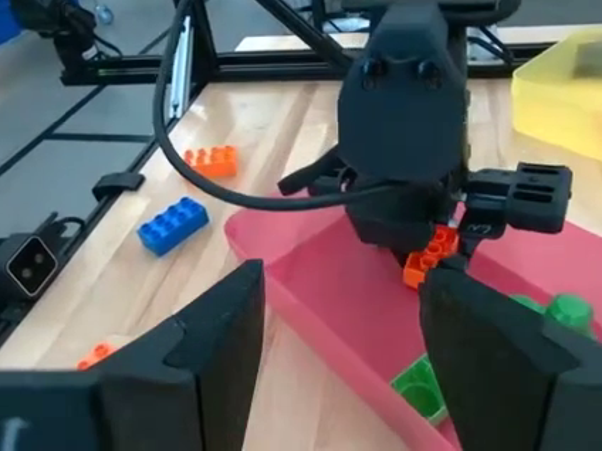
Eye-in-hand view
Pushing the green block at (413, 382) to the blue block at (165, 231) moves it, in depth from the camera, farther
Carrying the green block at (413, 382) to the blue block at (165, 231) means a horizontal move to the left in the frame.
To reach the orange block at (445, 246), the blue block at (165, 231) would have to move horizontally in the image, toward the right.
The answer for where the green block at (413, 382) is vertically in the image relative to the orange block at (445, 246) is down.
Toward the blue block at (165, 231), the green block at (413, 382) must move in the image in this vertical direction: up.
